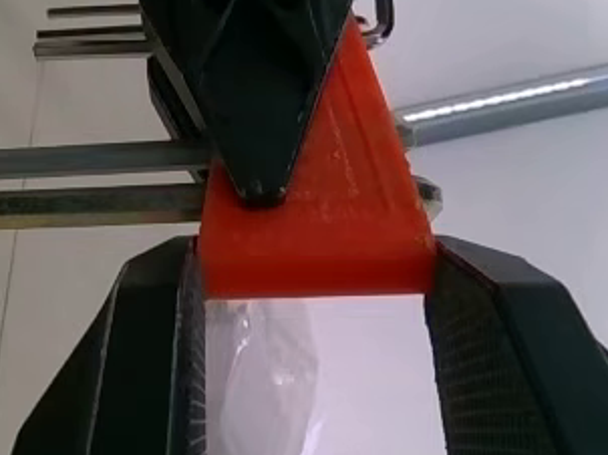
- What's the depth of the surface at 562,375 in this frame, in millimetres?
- Looks like 69 mm.
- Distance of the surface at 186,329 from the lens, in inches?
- Estimated at 3 in.
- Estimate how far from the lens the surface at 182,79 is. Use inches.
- The camera is 4 in from the surface at 182,79.
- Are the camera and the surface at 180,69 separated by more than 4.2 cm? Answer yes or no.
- yes
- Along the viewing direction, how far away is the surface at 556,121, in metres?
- Its depth is about 0.80 m.
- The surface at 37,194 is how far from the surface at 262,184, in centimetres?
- About 3 cm, straight-line.
